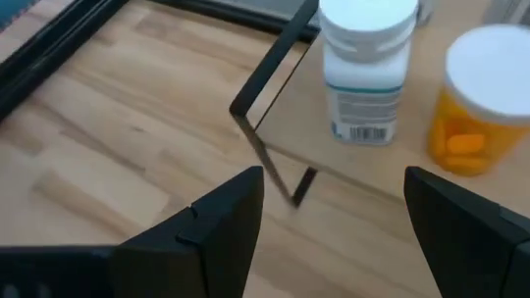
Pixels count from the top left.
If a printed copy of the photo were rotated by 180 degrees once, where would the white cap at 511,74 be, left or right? left
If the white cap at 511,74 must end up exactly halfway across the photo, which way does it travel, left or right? left
